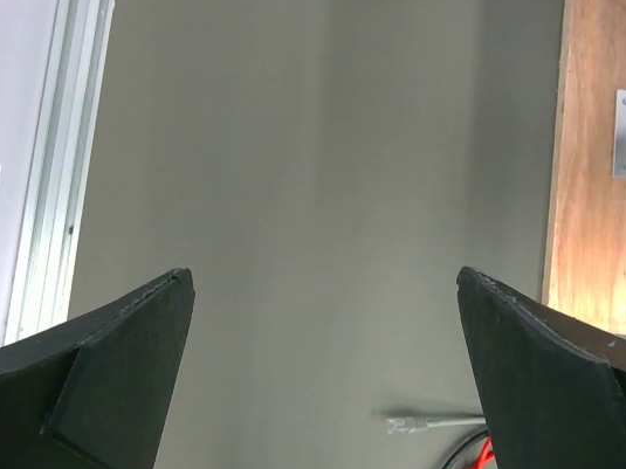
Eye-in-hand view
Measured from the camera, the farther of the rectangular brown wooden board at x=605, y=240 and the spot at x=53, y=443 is the rectangular brown wooden board at x=605, y=240.
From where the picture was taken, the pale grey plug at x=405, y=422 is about 18 in away.
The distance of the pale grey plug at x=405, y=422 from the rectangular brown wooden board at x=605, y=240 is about 12 in.
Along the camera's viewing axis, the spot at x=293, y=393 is 18 in out.
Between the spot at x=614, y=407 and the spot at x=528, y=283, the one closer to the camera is the spot at x=614, y=407.
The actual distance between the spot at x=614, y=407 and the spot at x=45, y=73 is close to 21 in.
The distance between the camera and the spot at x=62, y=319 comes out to 17 in.
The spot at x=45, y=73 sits 18 in from the camera.
